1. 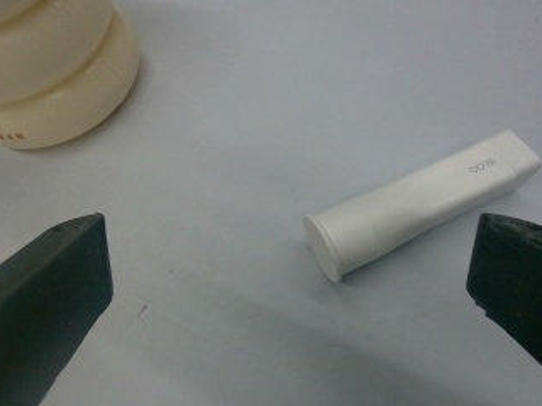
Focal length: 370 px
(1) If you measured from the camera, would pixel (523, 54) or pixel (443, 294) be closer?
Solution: pixel (443, 294)
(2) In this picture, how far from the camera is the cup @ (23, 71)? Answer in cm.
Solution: 14.3
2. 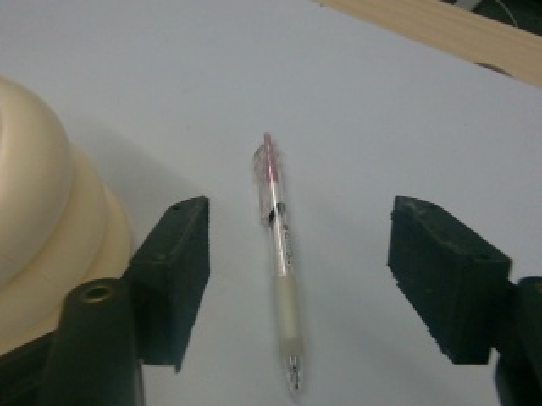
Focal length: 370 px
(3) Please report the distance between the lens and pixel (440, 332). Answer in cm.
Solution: 7.7
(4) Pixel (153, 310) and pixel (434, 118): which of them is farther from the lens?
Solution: pixel (434, 118)
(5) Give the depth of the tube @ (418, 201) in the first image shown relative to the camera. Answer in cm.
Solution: 12.8
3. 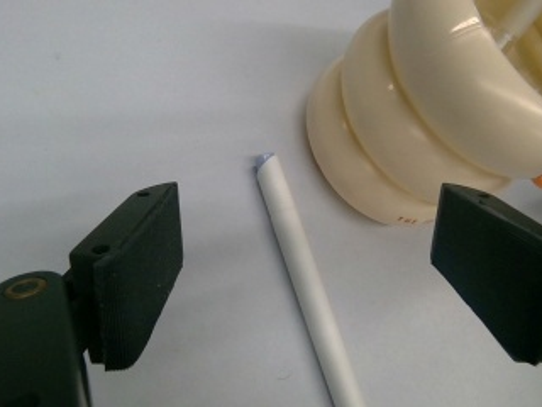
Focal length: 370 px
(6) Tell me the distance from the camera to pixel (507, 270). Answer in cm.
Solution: 7.9
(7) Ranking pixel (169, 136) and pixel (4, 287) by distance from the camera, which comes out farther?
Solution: pixel (169, 136)
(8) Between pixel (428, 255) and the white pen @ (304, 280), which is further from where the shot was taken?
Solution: pixel (428, 255)
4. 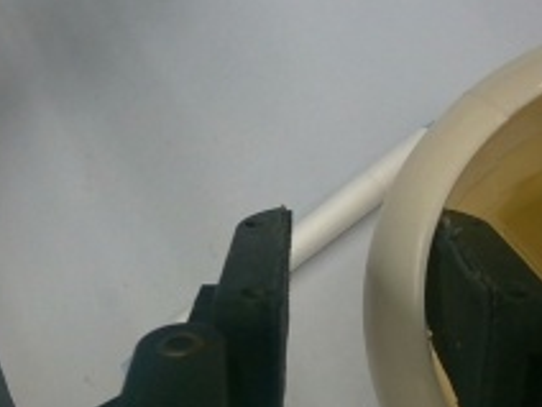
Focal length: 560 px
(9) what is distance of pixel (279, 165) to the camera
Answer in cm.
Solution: 21.5
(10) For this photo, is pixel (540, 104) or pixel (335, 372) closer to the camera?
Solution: pixel (540, 104)
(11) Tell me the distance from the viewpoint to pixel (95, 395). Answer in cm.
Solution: 22.5
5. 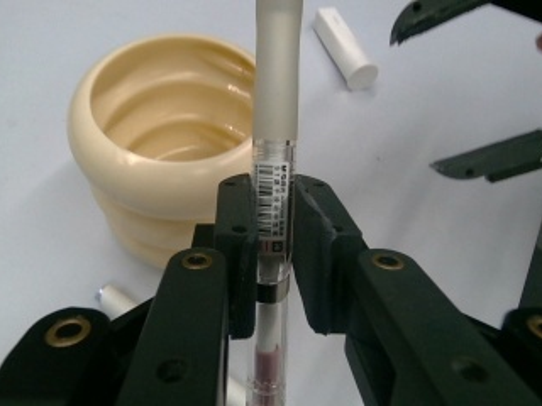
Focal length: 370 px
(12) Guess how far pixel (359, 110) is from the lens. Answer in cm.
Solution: 31.0
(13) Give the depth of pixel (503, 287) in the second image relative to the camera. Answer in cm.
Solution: 6.9
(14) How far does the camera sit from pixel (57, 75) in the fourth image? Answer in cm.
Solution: 27.2
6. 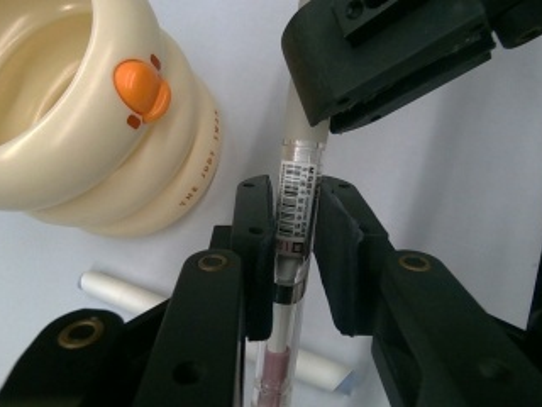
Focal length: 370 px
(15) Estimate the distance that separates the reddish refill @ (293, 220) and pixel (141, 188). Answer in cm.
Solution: 8.2
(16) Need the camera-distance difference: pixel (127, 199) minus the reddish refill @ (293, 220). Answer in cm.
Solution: 5.8
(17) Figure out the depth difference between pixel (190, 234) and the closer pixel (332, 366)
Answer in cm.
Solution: 3.6
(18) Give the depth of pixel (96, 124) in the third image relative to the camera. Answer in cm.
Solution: 15.1
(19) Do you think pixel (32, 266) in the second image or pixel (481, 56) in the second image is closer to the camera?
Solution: pixel (32, 266) in the second image
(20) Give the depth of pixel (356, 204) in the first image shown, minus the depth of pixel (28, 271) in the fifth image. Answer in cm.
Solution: -7.1
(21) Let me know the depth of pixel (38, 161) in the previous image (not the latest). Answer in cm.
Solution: 23.9
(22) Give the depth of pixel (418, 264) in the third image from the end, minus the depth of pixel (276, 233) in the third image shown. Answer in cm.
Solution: -8.2
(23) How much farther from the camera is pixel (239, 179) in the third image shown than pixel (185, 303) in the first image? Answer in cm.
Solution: 2.9
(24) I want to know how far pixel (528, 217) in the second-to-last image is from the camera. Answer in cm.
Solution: 28.1
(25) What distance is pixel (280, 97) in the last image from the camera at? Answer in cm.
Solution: 20.5
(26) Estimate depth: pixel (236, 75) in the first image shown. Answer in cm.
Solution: 20.0
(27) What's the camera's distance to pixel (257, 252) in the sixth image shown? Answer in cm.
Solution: 7.8
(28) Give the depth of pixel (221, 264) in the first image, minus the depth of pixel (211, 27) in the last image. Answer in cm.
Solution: -7.7
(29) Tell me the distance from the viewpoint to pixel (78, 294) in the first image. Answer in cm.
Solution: 7.3
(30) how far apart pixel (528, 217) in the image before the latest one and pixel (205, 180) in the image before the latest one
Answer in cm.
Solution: 25.7
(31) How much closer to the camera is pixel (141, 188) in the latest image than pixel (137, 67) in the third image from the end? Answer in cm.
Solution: 10.7
